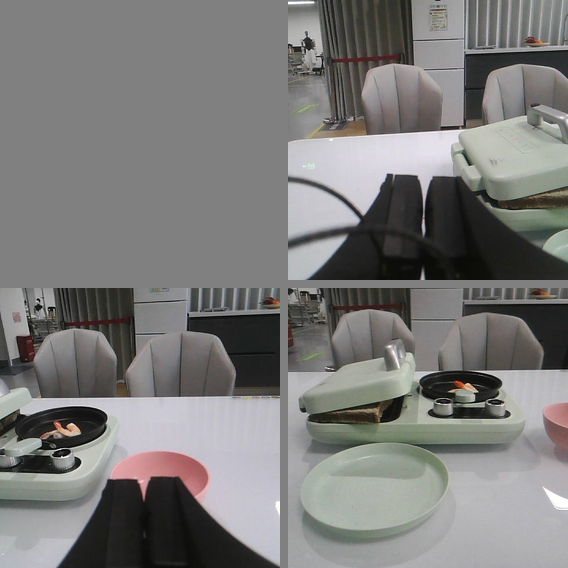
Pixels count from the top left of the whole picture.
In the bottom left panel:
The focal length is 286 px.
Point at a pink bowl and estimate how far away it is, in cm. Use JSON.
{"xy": [160, 470], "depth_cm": 44.9}
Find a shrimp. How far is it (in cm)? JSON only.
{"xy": [66, 429], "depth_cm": 52.6}
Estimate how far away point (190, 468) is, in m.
0.417
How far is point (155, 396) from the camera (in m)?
1.359
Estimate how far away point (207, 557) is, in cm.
6.7
